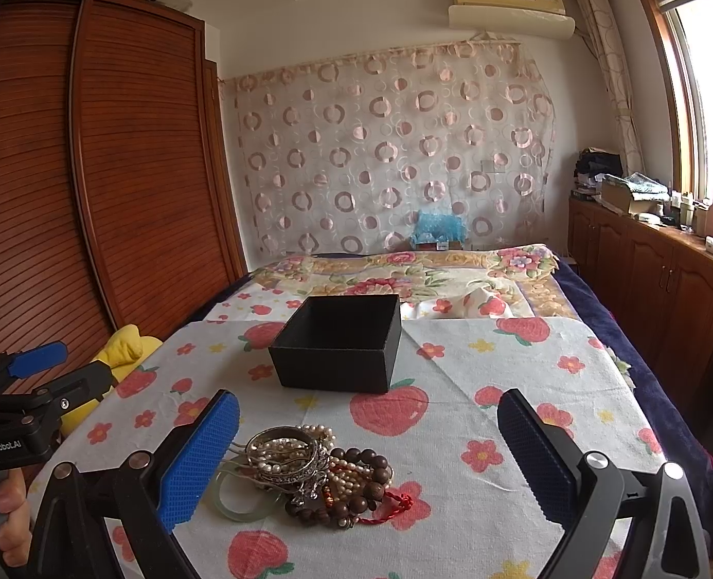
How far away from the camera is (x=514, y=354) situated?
34.3 centimetres

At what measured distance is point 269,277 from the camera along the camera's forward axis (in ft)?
4.601

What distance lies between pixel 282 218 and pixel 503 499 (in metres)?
2.343

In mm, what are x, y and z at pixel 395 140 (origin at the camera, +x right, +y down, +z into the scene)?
(255, -1003, 1957)

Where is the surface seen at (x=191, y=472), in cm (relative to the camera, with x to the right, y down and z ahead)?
(-4.8, 5.1, 7.0)

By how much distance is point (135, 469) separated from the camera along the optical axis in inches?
2.24

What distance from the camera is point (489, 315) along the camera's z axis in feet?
2.530

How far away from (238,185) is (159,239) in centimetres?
140.6

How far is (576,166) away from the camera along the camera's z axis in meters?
1.694

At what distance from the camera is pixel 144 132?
2.849ft

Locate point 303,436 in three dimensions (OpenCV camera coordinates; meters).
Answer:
(-0.046, 0.123, 0.245)

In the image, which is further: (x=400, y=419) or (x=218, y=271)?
(x=218, y=271)

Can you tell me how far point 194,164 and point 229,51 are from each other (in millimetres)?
1527

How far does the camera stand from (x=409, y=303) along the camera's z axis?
1.084 meters

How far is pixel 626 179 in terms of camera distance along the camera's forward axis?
1.178 m

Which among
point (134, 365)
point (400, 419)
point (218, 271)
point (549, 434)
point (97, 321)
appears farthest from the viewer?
point (218, 271)

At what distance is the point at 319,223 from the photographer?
2285 mm

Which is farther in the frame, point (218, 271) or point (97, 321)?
point (218, 271)

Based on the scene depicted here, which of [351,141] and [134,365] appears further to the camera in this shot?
[351,141]

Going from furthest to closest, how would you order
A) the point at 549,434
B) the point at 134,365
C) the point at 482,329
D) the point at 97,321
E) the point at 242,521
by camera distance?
the point at 97,321
the point at 134,365
the point at 482,329
the point at 242,521
the point at 549,434

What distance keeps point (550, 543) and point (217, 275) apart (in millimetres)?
1481

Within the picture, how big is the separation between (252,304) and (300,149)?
55.19 inches

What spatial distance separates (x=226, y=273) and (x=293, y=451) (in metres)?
1.343
